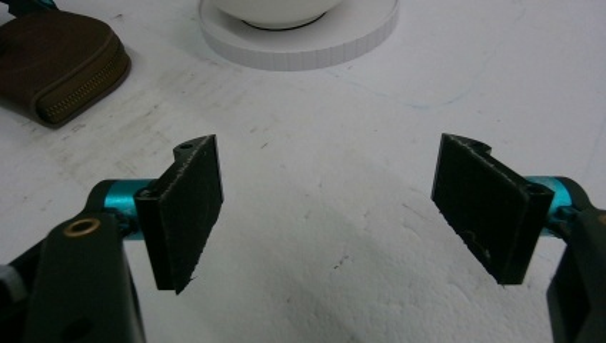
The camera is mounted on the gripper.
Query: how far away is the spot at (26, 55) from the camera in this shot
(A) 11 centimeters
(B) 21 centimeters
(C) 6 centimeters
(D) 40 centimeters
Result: B
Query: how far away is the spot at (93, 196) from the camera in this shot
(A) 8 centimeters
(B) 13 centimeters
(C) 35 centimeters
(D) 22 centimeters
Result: A
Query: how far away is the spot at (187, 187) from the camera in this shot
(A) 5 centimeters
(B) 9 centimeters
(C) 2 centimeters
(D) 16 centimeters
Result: B
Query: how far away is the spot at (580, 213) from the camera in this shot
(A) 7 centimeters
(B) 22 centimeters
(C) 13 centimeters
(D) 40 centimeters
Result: A
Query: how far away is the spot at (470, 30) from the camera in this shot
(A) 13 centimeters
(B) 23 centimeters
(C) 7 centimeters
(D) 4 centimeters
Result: B
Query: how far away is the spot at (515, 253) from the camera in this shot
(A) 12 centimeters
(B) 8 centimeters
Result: B
